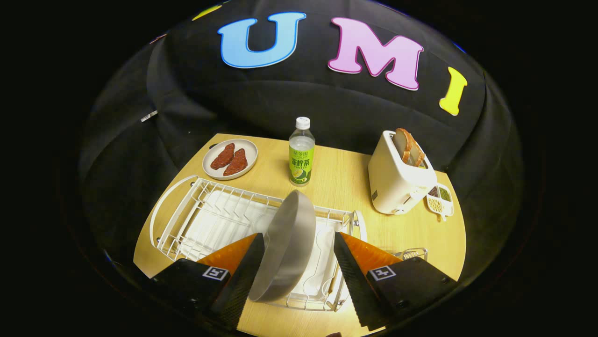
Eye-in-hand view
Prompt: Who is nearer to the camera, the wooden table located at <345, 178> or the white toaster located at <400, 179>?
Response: white toaster

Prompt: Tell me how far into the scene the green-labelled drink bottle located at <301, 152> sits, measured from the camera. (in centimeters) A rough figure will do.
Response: 32

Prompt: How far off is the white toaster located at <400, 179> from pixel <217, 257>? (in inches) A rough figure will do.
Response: 13

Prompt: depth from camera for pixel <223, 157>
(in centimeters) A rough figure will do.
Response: 47

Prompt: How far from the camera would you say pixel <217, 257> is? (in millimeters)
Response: 85

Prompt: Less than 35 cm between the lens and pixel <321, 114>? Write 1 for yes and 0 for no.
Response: 0

